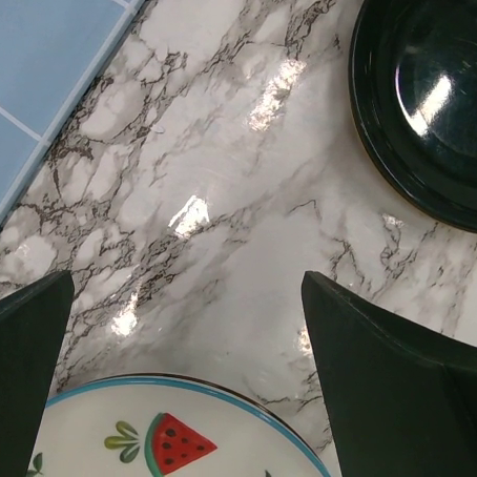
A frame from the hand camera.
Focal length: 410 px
Along the tool axis, the black plate at <444, 50> sits beyond the tool tip by 116 mm.
Measured sideways from the fingers, the position of the black plate at <444, 50> is 126 mm right.
